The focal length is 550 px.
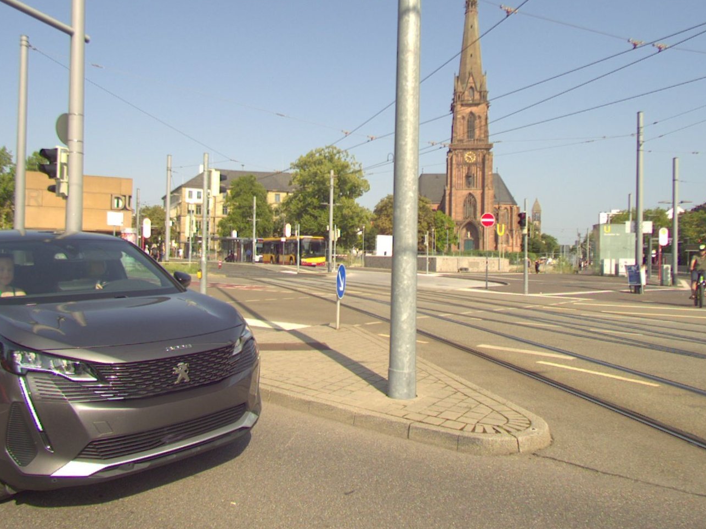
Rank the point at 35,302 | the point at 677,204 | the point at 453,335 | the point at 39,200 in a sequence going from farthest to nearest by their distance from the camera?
the point at 39,200, the point at 677,204, the point at 453,335, the point at 35,302

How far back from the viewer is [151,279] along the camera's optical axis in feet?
15.1

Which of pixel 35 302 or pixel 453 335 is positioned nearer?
pixel 35 302

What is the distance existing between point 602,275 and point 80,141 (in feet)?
146

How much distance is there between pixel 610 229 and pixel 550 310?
3423 centimetres

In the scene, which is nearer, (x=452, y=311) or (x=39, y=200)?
(x=452, y=311)

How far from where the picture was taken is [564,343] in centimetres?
938

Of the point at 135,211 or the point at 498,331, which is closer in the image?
the point at 498,331

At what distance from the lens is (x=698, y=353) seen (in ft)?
29.0

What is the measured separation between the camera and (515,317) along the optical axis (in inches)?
533

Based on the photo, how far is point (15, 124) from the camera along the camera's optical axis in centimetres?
1456

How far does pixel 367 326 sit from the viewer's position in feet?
36.7

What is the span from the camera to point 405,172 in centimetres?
491

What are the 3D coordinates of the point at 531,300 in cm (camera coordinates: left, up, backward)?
(-614, -119, -1947)

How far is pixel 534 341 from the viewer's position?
31.8 feet

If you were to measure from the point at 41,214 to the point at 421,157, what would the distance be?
4825cm

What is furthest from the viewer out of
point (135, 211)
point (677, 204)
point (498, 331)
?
point (135, 211)

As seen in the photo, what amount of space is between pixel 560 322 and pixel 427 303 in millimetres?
4886

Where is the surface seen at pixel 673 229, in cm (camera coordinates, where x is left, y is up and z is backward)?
(-1840, 202, -3285)

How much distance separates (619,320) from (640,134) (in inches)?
564

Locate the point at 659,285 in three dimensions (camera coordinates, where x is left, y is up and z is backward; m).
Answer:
(-17.77, -1.19, -33.28)

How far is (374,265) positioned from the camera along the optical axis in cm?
5857

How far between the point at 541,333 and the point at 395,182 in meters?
7.11
